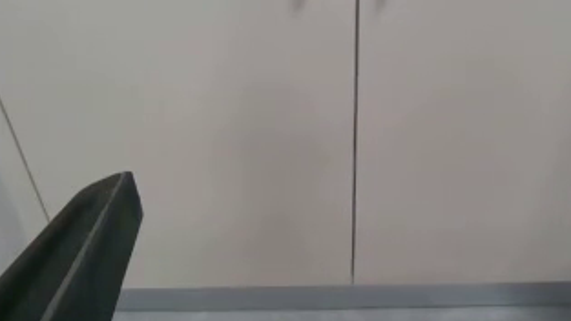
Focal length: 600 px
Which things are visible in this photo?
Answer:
Pale cupboard doors, a grey strip along their base, part of the floor and a gripper finger
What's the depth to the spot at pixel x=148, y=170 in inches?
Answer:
29.3 inches
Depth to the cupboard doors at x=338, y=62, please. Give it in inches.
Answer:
25.8 inches
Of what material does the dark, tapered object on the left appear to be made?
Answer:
Plastic or rubber
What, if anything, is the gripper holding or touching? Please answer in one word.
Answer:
Nothing
